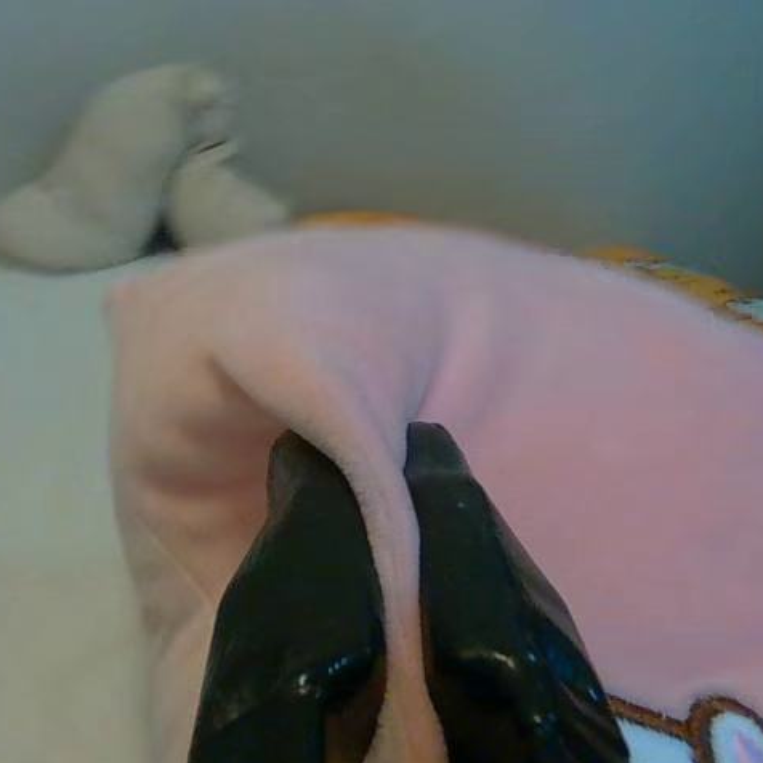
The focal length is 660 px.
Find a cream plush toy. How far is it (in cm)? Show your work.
Pixel: (93, 209)
Opposite edges: (33, 265), (213, 73)
Apparent size = sqrt((213 - 33)^2 + (265 - 73)^2) = 263 px
Physical size ≈ 38.2 cm
Depth = focal length * physical size / apparent size = 660 * 38.2 / 263 = 95.9 cm
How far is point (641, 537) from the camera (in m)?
0.119
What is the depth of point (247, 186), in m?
1.005
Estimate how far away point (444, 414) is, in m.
0.120
